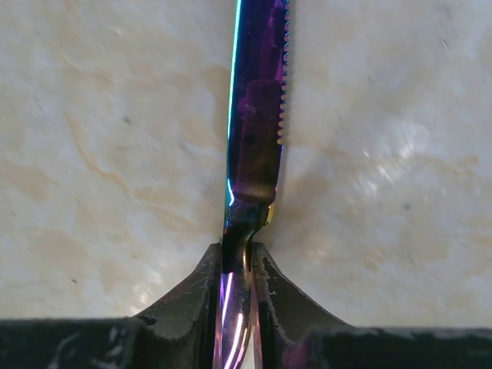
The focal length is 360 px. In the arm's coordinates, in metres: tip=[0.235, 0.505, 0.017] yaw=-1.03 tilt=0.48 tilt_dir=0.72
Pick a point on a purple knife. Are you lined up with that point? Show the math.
Purple knife: at (257, 124)
Going straight down, the gripper lands at: (239, 249)
Error right in the picture: about 0.007 m
Error up in the picture: about 0.054 m
Picture right, in the arm's axes = (cos(yaw), sin(yaw)) = (cos(-1.03), sin(-1.03)) = (0.515, -0.857)
Picture up, in the arm's axes = (-sin(yaw), cos(yaw)) = (0.857, 0.515)
Move = error right * picture right + error up * picture up = 0.007 * (0.515, -0.857) + 0.054 * (0.857, 0.515) = (0.050, 0.022) m
New position = tip + move = (0.235, 0.505) + (0.050, 0.022) = (0.285, 0.527) m
Length of the move = sqrt(0.050^2 + 0.022^2) = 0.055 m
Lined up (within 0.02 m)? 0.055 >= 0.02, so no
